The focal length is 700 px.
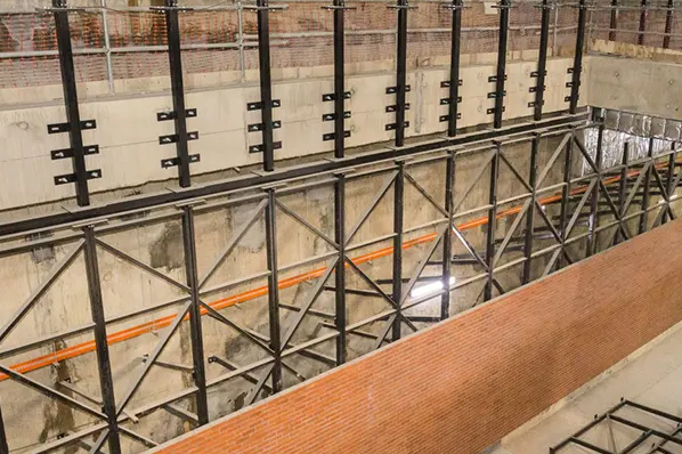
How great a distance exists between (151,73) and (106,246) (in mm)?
1850

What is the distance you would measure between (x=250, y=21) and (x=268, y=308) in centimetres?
329

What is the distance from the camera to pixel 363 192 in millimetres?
9235

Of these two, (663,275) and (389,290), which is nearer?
(389,290)

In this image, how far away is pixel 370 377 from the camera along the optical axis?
875 centimetres

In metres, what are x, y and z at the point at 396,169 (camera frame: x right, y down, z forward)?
(0.70, -0.71, 8.71)

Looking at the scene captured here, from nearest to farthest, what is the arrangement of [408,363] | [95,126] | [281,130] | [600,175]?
[95,126]
[281,130]
[408,363]
[600,175]

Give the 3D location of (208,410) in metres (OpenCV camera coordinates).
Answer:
(-1.49, 2.10, 8.36)

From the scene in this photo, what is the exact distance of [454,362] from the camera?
972cm

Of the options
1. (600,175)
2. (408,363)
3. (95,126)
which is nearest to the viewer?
(95,126)

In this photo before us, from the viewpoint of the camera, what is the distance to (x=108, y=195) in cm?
690

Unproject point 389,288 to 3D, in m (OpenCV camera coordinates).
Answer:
(0.71, 0.87, 10.05)

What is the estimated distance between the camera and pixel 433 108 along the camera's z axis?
900 cm

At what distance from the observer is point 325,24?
8533 mm

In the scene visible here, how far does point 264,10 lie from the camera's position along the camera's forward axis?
710 cm

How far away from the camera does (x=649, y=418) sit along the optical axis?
11574 mm

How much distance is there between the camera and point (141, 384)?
8030 mm

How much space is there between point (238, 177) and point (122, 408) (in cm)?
252

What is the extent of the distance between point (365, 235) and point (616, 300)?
5.50m

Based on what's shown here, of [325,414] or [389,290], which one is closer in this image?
[325,414]

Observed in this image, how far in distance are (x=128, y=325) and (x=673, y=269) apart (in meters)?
10.6

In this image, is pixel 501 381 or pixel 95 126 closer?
pixel 95 126

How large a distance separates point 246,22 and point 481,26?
12.9 ft
